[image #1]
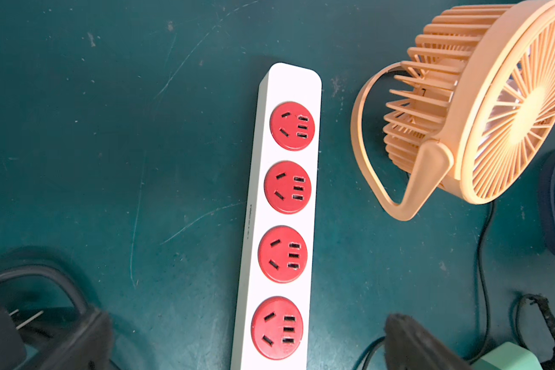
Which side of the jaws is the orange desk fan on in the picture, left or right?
right
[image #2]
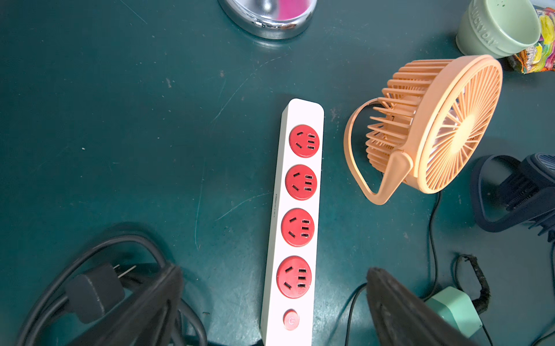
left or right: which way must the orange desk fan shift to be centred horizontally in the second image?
left
